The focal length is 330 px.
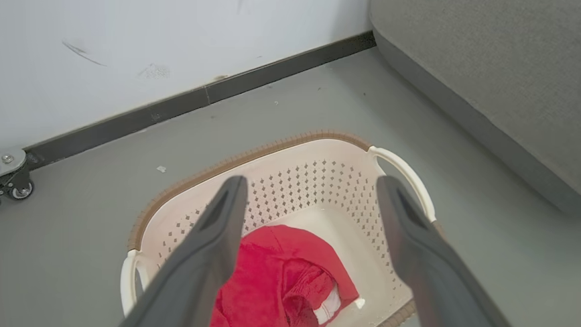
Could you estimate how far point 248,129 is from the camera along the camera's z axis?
62.2 centimetres

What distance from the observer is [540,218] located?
0.488 metres

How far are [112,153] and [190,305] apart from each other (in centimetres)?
61.1

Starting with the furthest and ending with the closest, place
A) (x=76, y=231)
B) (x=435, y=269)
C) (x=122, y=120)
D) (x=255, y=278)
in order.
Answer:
(x=122, y=120) → (x=76, y=231) → (x=255, y=278) → (x=435, y=269)

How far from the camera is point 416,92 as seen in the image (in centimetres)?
66.3

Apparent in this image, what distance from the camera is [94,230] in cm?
51.7

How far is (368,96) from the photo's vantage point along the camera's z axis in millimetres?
662

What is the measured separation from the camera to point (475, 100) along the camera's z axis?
0.470 metres

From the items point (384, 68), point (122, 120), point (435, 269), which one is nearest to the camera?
point (435, 269)

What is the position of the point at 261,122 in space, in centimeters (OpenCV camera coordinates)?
(-5.4, -7.6, 63.1)

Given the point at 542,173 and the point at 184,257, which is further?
the point at 542,173

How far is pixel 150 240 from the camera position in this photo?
1.169 ft

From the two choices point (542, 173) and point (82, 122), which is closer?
point (542, 173)

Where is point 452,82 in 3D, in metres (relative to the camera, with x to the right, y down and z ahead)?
(0.253, -0.125, 0.494)

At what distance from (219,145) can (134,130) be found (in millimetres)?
164

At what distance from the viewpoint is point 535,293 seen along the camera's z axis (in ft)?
1.396

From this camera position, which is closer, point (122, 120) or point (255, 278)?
point (255, 278)

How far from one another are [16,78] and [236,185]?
0.543 m

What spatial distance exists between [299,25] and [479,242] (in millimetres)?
489

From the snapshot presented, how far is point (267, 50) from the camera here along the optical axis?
25.26 inches

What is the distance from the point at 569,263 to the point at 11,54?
0.825 m

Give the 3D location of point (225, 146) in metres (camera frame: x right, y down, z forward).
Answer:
(-0.115, -0.030, 0.601)

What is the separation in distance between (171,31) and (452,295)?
0.564 m
